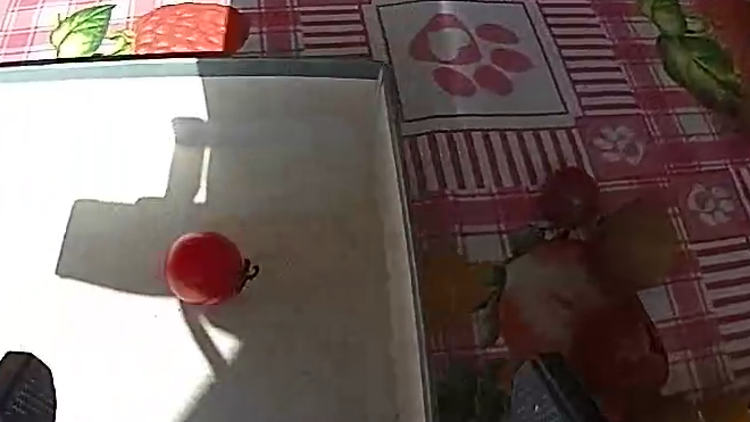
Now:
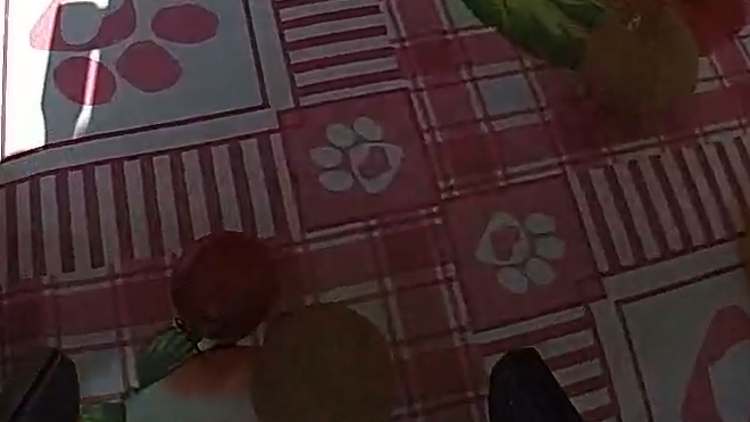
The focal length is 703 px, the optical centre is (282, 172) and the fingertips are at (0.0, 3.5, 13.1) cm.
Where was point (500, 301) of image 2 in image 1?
[702, 229]
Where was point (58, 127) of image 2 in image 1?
[442, 106]
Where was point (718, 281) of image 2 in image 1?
out of view
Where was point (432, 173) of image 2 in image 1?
[661, 159]
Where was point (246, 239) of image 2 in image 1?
[582, 176]
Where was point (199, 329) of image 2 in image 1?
[552, 224]
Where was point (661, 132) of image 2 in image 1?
out of view
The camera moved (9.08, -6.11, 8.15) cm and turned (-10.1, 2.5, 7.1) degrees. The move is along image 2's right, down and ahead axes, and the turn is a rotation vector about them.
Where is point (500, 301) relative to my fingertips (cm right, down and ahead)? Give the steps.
Match in image 1: (702, 229)
Lens distortion: large, but it has little effect on this depth
With the camera's turn undone = (702, 229) rotated by (10.1, -2.5, -7.1) degrees = (661, 55)
Shift in y = 55 - 301 = -246 px
Pixels from centre = 55 - 172 = -117 px
Depth = (focal length × move down - pixels from centre × move ahead) / shift = (703 × (-6.11) - (-117) × 8.15) / (-246) = (-4295.33 - (-953.55)) / (-246) = -3341.78 / (-246) = 13.6 cm
Right of the camera ≈ 4.4 cm
Down from the camera ≈ 2.6 cm
From the fingertips = (right, down, depth) - fingertips = (4.4, 2.6, 13.6) - (0.0, 3.5, 13.1) = (4.4, -0.9, 0.5) cm
Between the fingers? maybe
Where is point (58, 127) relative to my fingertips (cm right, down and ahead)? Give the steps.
Match in image 1: (442, 106)
Lens distortion: small
With the camera's turn undone = (442, 106) rotated by (10.1, -2.5, -7.1) degrees = (398, -39)
Shift in x = 398 - 58 = 340 px
Pixels from centre = 398 - 282 = 116 px
Depth = (focal length × move right - pixels from centre × move ahead) / shift = (703 × 9.08 - 116 × 8.15) / 340 = (6383.24 - 945.4) / 340 = 5437.84 / 340 = 16.0 cm
Right of the camera ≈ -5.3 cm
Down from the camera ≈ -1.1 cm
From the fingertips = (right, down, depth) - fingertips = (-5.3, -1.1, 16.0) - (0.0, 3.5, 13.1) = (-5.3, -4.6, 2.9) cm
Between the fingers? no
